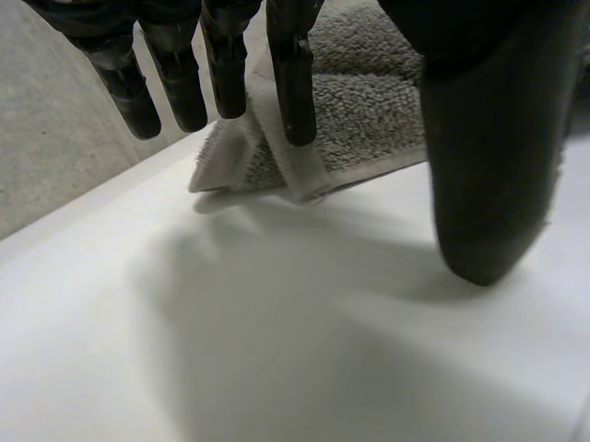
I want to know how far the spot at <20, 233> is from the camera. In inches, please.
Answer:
Around 16.6 inches.
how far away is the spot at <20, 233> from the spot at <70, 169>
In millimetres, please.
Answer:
roughly 100 millimetres
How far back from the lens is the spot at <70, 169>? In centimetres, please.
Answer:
I'd estimate 47.1 centimetres.
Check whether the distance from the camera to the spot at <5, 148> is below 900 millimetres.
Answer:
Yes
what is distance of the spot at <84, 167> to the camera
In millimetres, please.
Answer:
It's about 479 millimetres away.
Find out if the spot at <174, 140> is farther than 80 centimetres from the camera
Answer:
No
